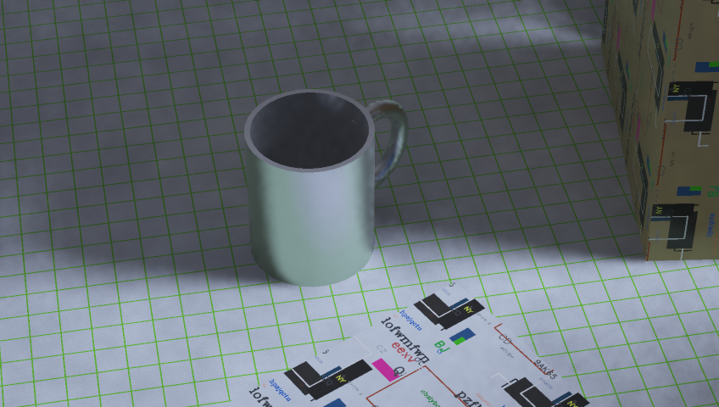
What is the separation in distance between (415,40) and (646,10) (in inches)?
8.17

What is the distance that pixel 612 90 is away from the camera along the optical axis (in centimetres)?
112.5

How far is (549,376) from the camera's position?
96.3 cm

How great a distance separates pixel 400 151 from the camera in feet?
3.425

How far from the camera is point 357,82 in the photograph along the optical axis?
1.144 meters

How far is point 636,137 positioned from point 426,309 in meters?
0.157

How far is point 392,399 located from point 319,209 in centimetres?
10.6

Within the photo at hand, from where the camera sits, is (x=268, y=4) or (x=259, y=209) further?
(x=268, y=4)

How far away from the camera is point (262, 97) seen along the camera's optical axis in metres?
1.133

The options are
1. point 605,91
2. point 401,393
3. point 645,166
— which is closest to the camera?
point 401,393

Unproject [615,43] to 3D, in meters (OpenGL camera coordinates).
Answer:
(0.151, 0.094, -1.112)

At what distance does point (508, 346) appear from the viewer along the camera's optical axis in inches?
38.55

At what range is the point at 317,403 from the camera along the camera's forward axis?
950mm

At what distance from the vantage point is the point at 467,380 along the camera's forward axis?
962 mm

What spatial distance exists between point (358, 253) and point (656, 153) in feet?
0.548

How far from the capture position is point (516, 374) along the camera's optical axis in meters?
0.964

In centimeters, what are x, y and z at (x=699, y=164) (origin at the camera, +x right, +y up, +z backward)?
(17.6, 2.0, -98.0)

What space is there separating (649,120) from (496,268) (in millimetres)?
114

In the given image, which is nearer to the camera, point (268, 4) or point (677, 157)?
point (677, 157)

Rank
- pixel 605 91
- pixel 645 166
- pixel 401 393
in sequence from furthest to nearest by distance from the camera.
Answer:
pixel 605 91
pixel 645 166
pixel 401 393

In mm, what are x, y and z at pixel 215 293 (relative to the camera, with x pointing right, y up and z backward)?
(-77, -48, -1009)

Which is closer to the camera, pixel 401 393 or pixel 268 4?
pixel 401 393

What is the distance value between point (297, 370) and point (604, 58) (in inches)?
12.32
